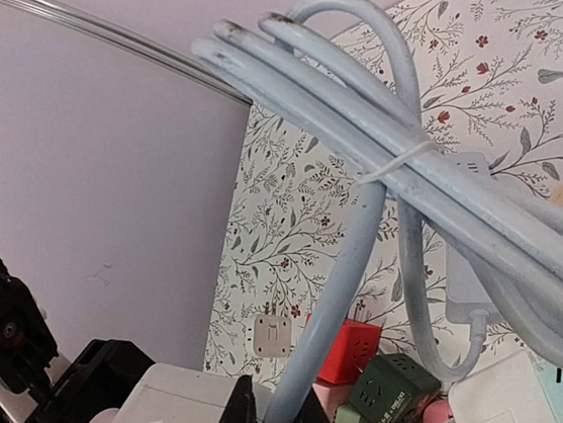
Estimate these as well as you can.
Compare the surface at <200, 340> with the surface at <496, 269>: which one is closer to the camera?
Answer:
surface at <496, 269>
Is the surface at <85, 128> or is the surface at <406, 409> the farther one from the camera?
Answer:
surface at <85, 128>
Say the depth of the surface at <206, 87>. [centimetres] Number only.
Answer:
72.6
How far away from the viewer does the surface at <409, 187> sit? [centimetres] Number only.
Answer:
7.7
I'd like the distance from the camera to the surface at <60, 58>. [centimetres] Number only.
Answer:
52.4
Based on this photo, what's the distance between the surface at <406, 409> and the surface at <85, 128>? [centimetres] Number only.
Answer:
64.6
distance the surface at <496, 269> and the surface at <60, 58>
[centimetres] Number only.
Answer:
72.7
